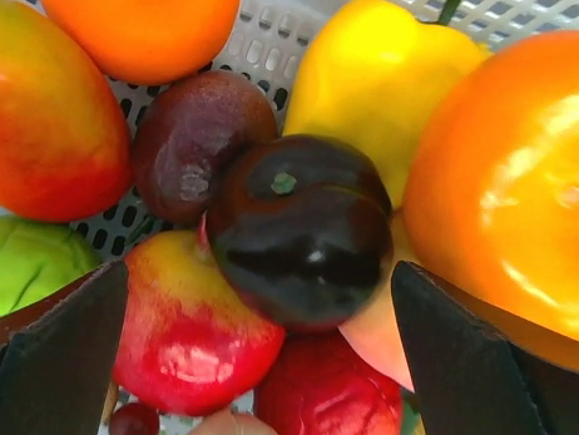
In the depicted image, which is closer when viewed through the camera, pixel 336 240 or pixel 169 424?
pixel 336 240

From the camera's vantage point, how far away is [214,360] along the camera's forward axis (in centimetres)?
17.4

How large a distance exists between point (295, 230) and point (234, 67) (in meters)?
0.117

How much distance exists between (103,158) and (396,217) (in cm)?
10.7

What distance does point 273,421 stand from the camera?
196mm

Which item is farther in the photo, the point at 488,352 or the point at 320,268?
the point at 320,268

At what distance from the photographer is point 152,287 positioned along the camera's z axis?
0.577 ft

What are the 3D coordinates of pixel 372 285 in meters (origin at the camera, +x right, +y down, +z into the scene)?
(0.025, 0.021, 0.152)

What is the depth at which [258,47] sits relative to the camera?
0.227m

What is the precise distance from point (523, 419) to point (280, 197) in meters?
0.086

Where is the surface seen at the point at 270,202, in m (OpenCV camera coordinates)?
(-0.006, -0.004, 0.145)

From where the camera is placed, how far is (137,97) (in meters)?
0.225

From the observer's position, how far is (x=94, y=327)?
12.0 cm

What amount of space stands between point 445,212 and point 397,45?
2.52 inches

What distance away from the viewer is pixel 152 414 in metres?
0.197

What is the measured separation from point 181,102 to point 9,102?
59mm

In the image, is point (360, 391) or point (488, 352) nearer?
point (488, 352)

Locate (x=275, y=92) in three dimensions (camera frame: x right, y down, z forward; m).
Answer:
(-0.007, -0.059, 0.232)

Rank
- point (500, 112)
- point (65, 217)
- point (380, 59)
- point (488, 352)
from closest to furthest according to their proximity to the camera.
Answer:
point (488, 352) < point (500, 112) < point (380, 59) < point (65, 217)

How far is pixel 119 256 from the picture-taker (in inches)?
9.45

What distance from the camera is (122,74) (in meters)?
0.179

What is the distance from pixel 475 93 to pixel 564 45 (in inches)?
0.87

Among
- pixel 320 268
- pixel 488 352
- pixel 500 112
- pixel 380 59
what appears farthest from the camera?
pixel 380 59
